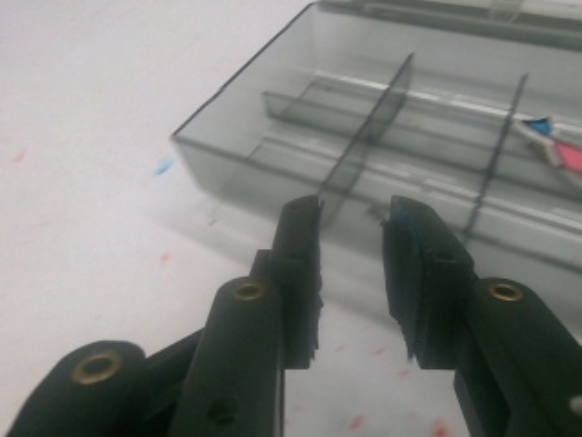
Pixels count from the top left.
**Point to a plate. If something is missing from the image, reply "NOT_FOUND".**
NOT_FOUND

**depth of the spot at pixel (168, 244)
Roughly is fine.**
19 centimetres

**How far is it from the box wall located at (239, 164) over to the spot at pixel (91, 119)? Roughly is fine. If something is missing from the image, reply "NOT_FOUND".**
16 centimetres

